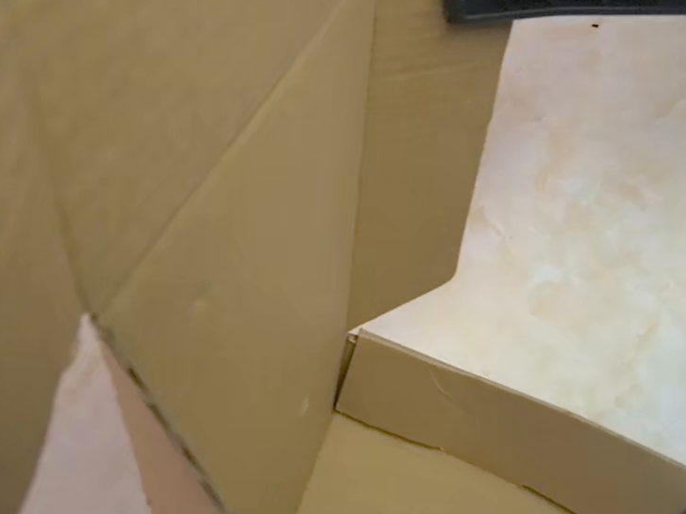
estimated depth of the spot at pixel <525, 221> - 17.2 in
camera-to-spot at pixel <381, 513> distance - 11.5 in
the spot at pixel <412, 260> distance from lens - 10.7 in
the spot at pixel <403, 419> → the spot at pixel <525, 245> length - 6.5 in
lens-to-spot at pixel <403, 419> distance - 12.2 in
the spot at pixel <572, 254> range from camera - 16.6 in
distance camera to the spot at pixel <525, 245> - 16.8 in
